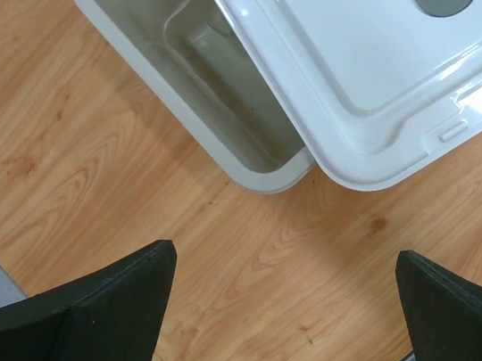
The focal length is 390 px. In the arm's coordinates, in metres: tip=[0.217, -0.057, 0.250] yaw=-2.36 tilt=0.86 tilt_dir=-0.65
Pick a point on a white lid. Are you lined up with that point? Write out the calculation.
White lid: at (393, 78)
Spot straight below the gripper: (325, 216)
Error right in the picture ≈ 0.046 m
Error up in the picture ≈ 0.088 m
Picture right, in the arm's axes = (cos(yaw), sin(yaw)) = (cos(-2.36), sin(-2.36)) = (-0.710, -0.704)
Picture up, in the arm's axes = (-sin(yaw), cos(yaw)) = (0.704, -0.710)
Move = error right × picture right + error up × picture up = 0.046 × (-0.710, -0.704) + 0.088 × (0.704, -0.710) = (0.029, -0.095) m
Goal = tip + move = (0.217, -0.057) + (0.029, -0.095) = (0.246, -0.152) m
Distance to move = √(0.029² + (-0.095)²) = 0.099 m
Lined up (within 0.02 m)? 0.099 ≥ 0.02, so no
